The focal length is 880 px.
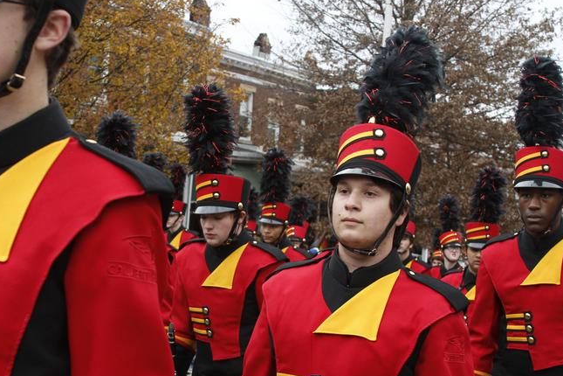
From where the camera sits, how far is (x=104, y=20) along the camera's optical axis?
53.9 ft

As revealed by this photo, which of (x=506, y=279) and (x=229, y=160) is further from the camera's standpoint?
(x=229, y=160)

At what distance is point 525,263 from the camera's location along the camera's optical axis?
6072 mm

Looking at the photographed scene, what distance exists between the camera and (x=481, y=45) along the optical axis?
23034 millimetres

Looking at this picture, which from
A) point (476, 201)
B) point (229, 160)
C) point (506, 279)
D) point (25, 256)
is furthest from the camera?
point (476, 201)

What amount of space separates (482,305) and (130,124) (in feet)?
13.5

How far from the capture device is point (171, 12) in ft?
58.7

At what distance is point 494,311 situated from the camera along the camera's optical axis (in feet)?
20.4

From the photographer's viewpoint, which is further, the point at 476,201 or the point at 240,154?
the point at 240,154

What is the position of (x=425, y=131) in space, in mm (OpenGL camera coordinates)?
(3650, 1429, -22720)

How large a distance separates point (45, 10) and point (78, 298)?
694 millimetres

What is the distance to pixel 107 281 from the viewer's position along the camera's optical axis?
1.99m

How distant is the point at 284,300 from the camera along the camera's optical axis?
155 inches

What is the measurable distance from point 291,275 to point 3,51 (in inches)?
89.1

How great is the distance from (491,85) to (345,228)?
2002cm

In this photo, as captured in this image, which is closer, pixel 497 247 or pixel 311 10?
pixel 497 247

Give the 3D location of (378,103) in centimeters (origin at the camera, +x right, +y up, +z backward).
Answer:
(47, 41, -431)

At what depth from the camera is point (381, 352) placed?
362cm

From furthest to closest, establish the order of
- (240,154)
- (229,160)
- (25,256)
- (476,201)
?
(240,154), (476,201), (229,160), (25,256)

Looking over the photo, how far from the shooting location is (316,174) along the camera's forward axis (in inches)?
951

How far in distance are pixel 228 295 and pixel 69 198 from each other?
484cm

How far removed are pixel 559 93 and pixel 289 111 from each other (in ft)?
60.5

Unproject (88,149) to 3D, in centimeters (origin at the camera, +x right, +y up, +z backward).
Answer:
(-48, 9, -217)
